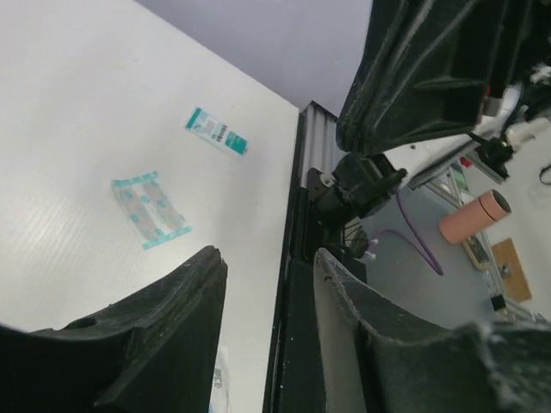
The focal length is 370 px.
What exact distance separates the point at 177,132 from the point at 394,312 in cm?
48.6

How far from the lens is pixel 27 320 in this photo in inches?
12.02

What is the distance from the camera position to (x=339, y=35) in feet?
2.24

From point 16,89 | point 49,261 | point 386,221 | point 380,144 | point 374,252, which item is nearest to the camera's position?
point 380,144

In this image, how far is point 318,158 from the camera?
69.3 centimetres

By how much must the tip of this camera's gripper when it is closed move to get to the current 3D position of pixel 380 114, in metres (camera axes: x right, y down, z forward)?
(0.046, -0.056, 0.002)

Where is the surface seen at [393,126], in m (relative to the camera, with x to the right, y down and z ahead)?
(0.050, -0.034, 0.157)

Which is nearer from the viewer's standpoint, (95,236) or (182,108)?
(95,236)

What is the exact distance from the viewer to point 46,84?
1.446 feet

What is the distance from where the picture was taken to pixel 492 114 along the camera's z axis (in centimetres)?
19.3

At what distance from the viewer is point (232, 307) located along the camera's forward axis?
16.61 inches

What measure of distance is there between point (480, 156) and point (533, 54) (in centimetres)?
125.9

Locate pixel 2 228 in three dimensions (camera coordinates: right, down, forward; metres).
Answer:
(-0.243, 0.020, 0.331)

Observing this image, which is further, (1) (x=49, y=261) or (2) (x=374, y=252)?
(2) (x=374, y=252)

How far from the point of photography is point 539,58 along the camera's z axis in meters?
0.27

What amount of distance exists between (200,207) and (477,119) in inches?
13.81

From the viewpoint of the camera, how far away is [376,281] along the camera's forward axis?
0.60m

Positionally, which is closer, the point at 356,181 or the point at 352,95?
the point at 352,95

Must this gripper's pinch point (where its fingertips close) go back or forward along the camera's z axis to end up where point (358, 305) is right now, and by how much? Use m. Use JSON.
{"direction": "back", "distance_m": 0.064}

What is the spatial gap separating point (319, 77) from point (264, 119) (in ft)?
0.56

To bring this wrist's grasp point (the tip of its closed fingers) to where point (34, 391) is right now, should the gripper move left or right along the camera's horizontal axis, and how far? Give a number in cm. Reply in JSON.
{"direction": "left", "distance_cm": 2.5}

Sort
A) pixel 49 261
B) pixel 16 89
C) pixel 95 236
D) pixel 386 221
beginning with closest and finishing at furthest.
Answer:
pixel 49 261
pixel 95 236
pixel 16 89
pixel 386 221

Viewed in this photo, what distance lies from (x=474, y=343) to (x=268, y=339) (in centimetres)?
41.9

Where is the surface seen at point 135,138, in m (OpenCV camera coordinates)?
(-0.177, -0.085, 0.474)

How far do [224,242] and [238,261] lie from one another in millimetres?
30

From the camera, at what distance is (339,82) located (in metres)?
0.75

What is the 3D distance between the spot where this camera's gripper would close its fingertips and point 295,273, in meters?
0.36
